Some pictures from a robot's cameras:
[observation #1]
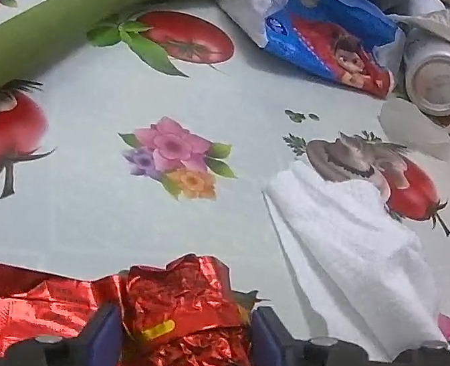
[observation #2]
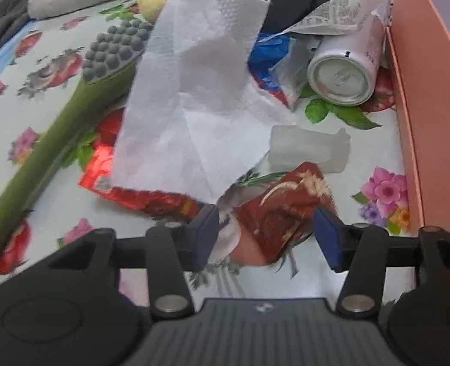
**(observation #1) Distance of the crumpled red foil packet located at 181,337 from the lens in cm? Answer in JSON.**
{"value_cm": 15.0}

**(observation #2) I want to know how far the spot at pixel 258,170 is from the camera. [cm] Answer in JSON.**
{"value_cm": 25.2}

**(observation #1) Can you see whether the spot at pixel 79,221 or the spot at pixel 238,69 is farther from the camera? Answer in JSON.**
{"value": "spot at pixel 238,69"}

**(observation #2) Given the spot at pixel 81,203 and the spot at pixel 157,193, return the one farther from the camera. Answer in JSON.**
{"value": "spot at pixel 81,203"}

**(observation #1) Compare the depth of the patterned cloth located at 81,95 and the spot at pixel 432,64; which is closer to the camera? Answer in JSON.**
{"value": "patterned cloth located at 81,95"}

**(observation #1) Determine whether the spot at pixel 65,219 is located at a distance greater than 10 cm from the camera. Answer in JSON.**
{"value": true}

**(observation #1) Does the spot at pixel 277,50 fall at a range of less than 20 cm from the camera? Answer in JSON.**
{"value": false}

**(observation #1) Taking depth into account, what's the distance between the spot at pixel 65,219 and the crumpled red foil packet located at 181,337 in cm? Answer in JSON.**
{"value_cm": 7.5}

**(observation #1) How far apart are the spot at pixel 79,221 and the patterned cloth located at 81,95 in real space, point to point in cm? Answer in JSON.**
{"value_cm": 8.6}

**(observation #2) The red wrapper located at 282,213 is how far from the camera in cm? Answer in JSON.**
{"value_cm": 20.8}

